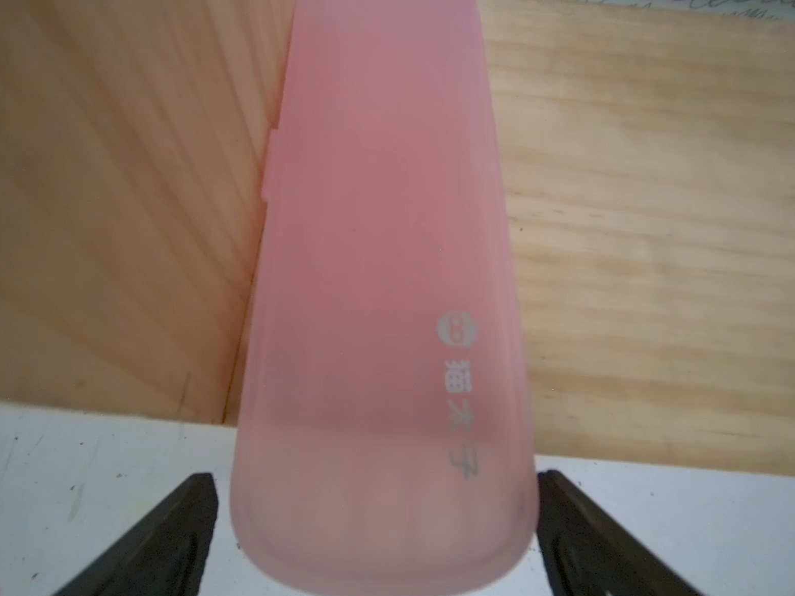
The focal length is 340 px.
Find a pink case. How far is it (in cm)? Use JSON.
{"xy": [386, 485], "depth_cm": 8.0}
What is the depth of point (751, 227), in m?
0.13
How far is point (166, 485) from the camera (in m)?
0.15
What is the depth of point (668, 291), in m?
0.12
